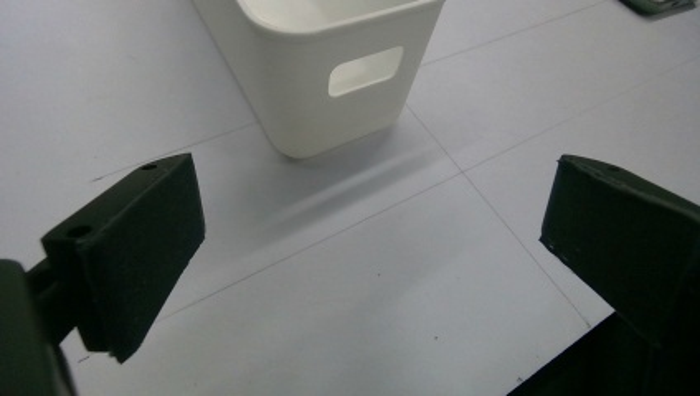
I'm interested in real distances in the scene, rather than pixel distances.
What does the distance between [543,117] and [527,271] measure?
0.12 m

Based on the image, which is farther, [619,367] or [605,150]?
[605,150]

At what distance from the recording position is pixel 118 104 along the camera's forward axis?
0.757 ft

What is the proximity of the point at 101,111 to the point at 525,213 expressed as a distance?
27.3 centimetres

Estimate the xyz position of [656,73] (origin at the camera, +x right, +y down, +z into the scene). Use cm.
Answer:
(25.3, -10.3, 29.4)

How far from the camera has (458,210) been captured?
213 mm

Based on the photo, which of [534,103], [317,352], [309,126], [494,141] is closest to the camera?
[317,352]

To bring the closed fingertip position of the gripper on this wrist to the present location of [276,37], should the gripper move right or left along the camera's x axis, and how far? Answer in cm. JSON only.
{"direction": "left", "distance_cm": 3.3}

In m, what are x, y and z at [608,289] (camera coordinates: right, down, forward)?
(0.050, 0.018, 0.069)

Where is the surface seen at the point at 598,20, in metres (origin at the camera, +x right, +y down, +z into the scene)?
(0.226, -0.162, 0.324)

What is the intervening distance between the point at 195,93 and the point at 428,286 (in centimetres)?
19.4

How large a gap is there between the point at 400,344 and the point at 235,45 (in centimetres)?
17.5

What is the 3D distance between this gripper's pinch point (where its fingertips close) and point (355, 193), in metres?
0.10

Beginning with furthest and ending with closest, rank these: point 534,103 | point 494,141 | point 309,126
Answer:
point 534,103
point 494,141
point 309,126

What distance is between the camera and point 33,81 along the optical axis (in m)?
0.23

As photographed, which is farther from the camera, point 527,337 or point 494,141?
point 494,141

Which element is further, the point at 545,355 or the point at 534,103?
the point at 534,103

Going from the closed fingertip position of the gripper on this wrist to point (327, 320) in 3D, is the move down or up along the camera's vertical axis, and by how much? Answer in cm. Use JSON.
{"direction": "down", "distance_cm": 6.5}

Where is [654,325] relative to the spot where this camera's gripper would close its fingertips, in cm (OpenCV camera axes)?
(4.7, 2.6, -4.7)

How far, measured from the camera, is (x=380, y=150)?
230 mm

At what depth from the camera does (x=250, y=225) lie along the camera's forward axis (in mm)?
197

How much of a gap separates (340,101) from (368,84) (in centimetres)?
1.7

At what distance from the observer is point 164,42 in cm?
26.3

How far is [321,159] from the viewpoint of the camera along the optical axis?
223 millimetres

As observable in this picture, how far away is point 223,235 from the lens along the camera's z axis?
0.19 m

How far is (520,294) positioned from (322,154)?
138 millimetres

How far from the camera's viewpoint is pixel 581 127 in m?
0.26
